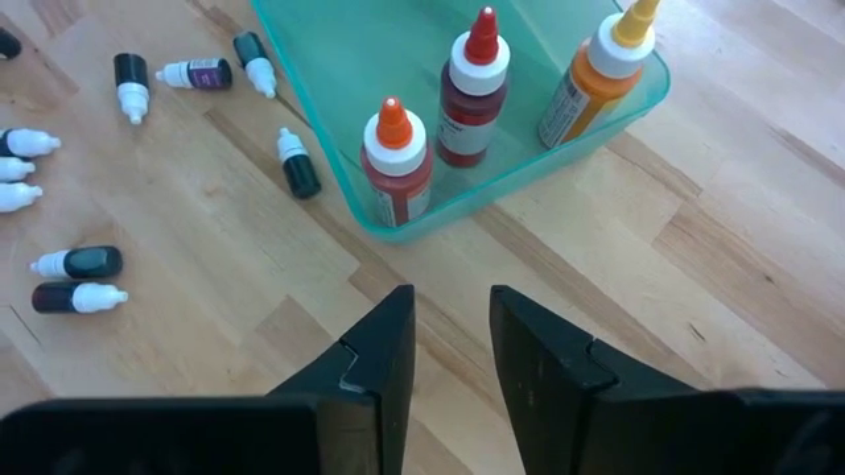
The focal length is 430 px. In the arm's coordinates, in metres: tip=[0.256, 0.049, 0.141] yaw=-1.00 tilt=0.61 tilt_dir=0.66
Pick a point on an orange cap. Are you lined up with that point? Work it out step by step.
Orange cap: at (394, 132)
Where the gripper would land, going straight down: (453, 330)
Offset right in the image ~ -0.024 m
Offset up in the image ~ 0.075 m
Image right, in the arm's axes = (cos(yaw), sin(yaw)) = (cos(-1.00), sin(-1.00)) = (0.540, -0.841)
Image up, in the arm's axes = (-sin(yaw), cos(yaw)) = (0.841, 0.540)
Move = offset right * image right + offset up * image up = -0.024 * (0.540, -0.841) + 0.075 * (0.841, 0.540) = (0.050, 0.061) m
Target = tip + move = (0.256, 0.049) + (0.050, 0.061) = (0.306, 0.110) m
Length of the move = sqrt(0.050**2 + 0.061**2) = 0.079 m
Lined up (within 0.02 m)? 0.079 >= 0.02, so no
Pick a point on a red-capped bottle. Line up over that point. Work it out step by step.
Red-capped bottle: at (473, 77)
Where the gripper would land, going straight down: (453, 330)
Offset right in the image ~ 0.009 m
Offset up in the image ~ 0.109 m
Image right, in the arm's axes = (cos(yaw), sin(yaw)) = (cos(-1.00), sin(-1.00)) = (0.540, -0.841)
Image up, in the arm's axes = (-sin(yaw), cos(yaw)) = (0.841, 0.540)
Move = offset right * image right + offset up * image up = 0.009 * (0.540, -0.841) + 0.109 * (0.841, 0.540) = (0.097, 0.051) m
Target = tip + move = (0.256, 0.049) + (0.097, 0.051) = (0.353, 0.100) m
Length of the move = sqrt(0.097**2 + 0.051**2) = 0.110 m
Lined up already (within 0.02 m)? 0.110 >= 0.02, so no
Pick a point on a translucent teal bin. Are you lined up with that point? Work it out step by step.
Translucent teal bin: at (362, 48)
Where the gripper would land, going straight down: (453, 330)
Offset right in the image ~ -0.062 m
Offset up in the image ~ 0.198 m
Image right, in the arm's axes = (cos(yaw), sin(yaw)) = (cos(-1.00), sin(-1.00)) = (0.540, -0.841)
Image up, in the arm's axes = (-sin(yaw), cos(yaw)) = (0.841, 0.540)
Move = offset right * image right + offset up * image up = -0.062 * (0.540, -0.841) + 0.198 * (0.841, 0.540) = (0.133, 0.159) m
Target = tip + move = (0.256, 0.049) + (0.133, 0.159) = (0.389, 0.208) m
Length of the move = sqrt(0.133**2 + 0.159**2) = 0.207 m
Lined up (within 0.02 m)? 0.207 >= 0.02, so no
